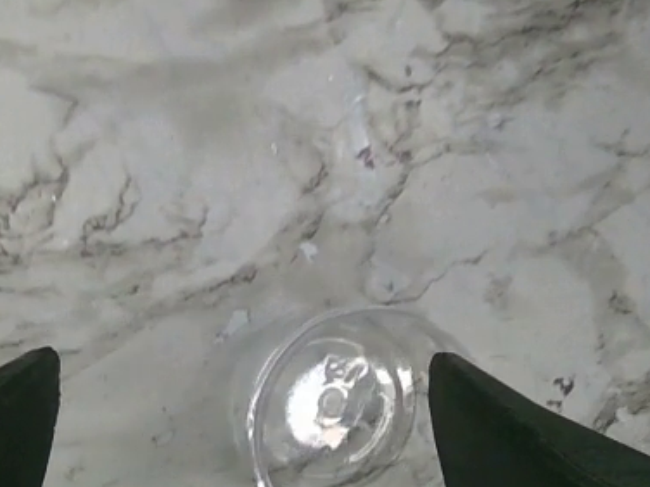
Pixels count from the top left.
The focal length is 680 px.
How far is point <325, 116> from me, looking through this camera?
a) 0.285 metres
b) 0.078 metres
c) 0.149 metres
a)

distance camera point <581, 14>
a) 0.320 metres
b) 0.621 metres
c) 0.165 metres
a)

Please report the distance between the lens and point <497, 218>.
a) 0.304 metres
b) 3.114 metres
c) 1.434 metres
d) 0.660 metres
a)

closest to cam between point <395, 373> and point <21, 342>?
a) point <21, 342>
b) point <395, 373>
a)

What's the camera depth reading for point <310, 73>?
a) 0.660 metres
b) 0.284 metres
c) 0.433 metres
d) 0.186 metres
b)

